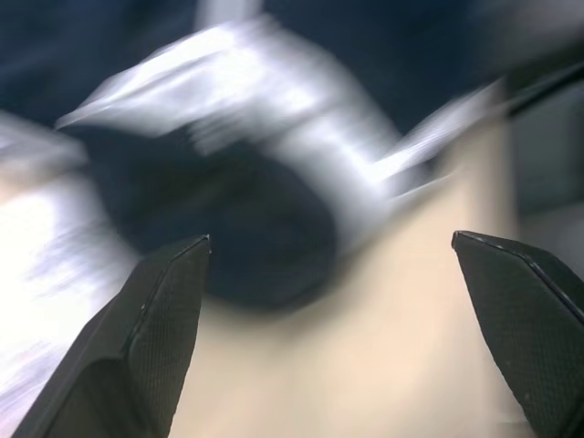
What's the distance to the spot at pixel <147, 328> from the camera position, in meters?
0.062 m
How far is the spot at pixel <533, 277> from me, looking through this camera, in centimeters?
6.8 cm
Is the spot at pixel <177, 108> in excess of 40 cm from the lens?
no
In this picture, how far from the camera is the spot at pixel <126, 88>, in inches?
7.7 in
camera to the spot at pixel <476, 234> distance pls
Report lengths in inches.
3.6 in
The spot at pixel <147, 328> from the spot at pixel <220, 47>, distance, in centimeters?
17.4 cm
